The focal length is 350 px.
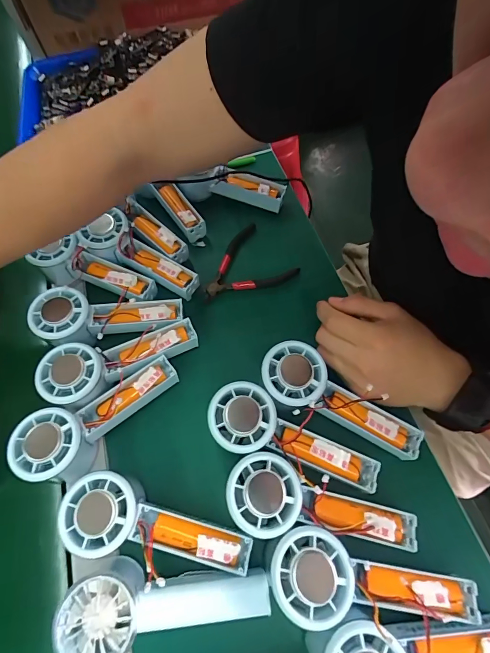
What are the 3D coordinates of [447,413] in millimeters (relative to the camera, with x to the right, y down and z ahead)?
(182, 77, 324)

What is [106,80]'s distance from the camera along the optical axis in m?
0.52

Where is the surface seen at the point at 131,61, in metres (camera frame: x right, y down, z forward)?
(-0.189, -0.443, 0.540)

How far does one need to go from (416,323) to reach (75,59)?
2.263 feet

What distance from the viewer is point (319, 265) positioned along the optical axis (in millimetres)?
416

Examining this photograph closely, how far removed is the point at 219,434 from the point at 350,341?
0.14 m

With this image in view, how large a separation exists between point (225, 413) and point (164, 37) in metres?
0.63

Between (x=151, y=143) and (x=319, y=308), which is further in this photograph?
(x=319, y=308)

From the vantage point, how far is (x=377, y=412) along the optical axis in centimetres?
32.0

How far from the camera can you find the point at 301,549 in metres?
0.26

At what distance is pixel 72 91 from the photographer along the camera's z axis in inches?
20.76

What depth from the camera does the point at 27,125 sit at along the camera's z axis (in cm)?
51.7

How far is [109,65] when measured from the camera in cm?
52.3

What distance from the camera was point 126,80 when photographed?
1.721 feet

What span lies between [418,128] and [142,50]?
0.48m

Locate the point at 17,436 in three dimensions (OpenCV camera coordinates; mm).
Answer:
(-191, 91, 295)

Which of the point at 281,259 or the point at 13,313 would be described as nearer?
the point at 281,259

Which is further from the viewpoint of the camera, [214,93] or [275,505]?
[275,505]

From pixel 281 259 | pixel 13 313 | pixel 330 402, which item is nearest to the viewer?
pixel 330 402

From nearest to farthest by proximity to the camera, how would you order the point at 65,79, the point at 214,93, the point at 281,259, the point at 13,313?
the point at 214,93 < the point at 281,259 < the point at 13,313 < the point at 65,79

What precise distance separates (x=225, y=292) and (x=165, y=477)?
201mm

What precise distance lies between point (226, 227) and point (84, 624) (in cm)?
40.1

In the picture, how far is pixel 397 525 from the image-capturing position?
0.29m
